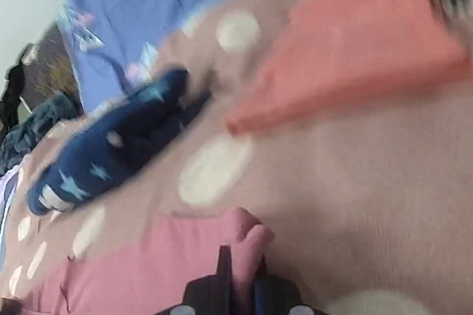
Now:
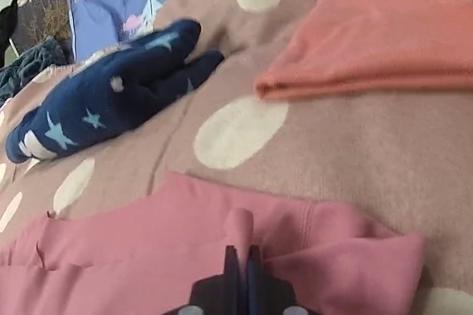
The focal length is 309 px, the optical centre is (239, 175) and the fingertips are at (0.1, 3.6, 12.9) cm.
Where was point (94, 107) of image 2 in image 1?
[98, 161]
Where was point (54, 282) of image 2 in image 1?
out of view
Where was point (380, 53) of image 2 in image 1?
[337, 73]
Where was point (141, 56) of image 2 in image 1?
[136, 111]
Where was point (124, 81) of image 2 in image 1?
[121, 136]
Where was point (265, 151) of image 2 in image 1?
[235, 186]
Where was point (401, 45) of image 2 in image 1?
[355, 61]
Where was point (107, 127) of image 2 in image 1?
[112, 177]
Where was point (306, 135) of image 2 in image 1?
[270, 165]
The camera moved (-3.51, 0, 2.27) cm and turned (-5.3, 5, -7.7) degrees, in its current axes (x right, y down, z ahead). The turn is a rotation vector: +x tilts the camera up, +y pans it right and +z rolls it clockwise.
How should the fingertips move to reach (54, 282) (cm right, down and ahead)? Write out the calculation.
Same point in image 1: out of view, so can't triangulate
Estimated depth ≈ 21.3 cm
Right of the camera ≈ -15.5 cm
Down from the camera ≈ 9.0 cm
Offset = (right, down, depth) − fingertips = (-15.5, 9.0, 21.3) − (0.1, 3.6, 12.9) = (-15.6, 5.4, 8.4) cm
Would closing now pinch that exact spot? no
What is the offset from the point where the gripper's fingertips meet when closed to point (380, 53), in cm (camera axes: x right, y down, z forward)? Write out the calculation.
Same point in image 1: (337, 73)
Lens distortion: too large to triangulate
Estimated depth ≈ 16.6 cm
Right of the camera ≈ 8.7 cm
Down from the camera ≈ -7.6 cm
Offset = (right, down, depth) − fingertips = (8.7, -7.6, 16.6) − (0.1, 3.6, 12.9) = (8.6, -11.2, 3.7) cm
Would closing now pinch that exact spot? no
